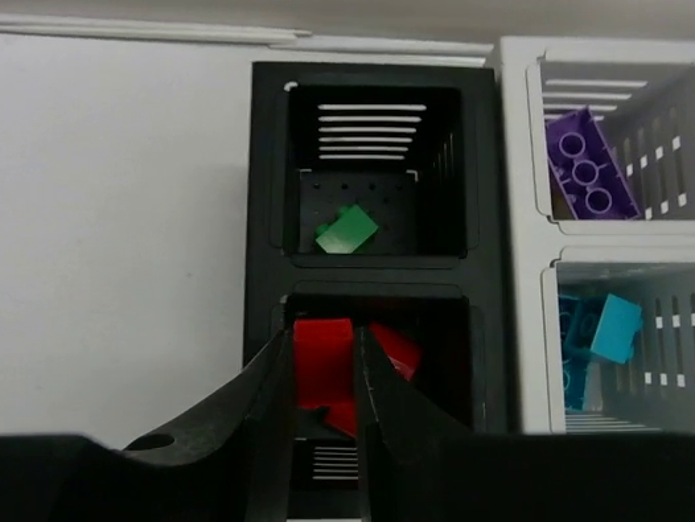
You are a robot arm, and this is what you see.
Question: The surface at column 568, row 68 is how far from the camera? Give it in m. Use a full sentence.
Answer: The distance from the camera to the surface at column 568, row 68 is 0.239 m.

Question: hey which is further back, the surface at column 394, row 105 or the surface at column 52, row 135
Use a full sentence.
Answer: Comparing the surface at column 394, row 105 with the surface at column 52, row 135, the object at greater depth is the surface at column 52, row 135.

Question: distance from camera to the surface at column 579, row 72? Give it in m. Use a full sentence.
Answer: The distance from the camera to the surface at column 579, row 72 is 0.242 m.

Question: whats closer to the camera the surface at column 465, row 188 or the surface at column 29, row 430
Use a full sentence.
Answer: Depth-wise, of the surface at column 465, row 188 and the surface at column 29, row 430, the nearer is the surface at column 465, row 188.

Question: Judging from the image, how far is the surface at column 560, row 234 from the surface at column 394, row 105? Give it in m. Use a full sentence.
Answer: A straight line from the surface at column 560, row 234 to the surface at column 394, row 105 would be 0.095 m long.

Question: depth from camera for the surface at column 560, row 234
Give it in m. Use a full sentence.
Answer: The surface at column 560, row 234 sits 0.219 m from the camera.

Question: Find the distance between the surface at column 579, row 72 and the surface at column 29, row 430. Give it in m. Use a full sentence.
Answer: The real-world distance between the surface at column 579, row 72 and the surface at column 29, row 430 is approximately 0.367 m.

